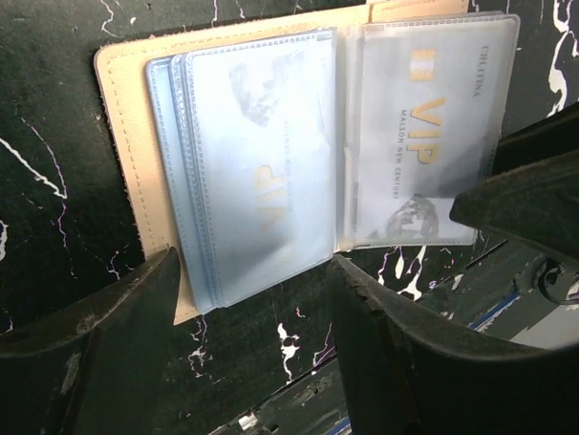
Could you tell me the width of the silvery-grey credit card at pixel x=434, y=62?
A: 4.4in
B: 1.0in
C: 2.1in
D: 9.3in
C
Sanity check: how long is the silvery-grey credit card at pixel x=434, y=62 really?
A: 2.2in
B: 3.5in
B
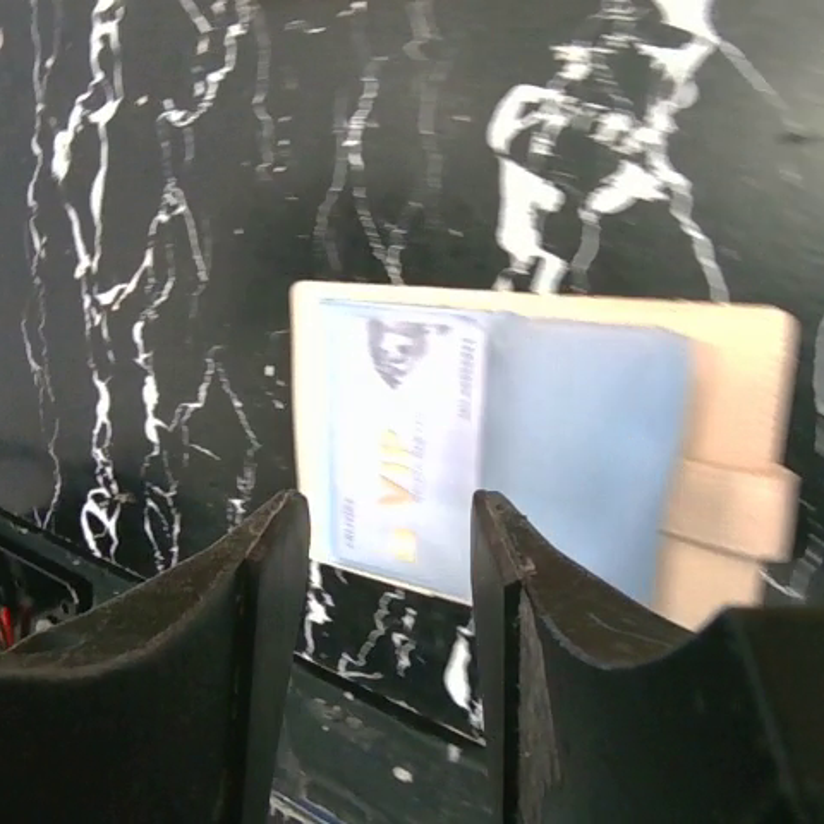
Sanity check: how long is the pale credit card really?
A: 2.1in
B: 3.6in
B
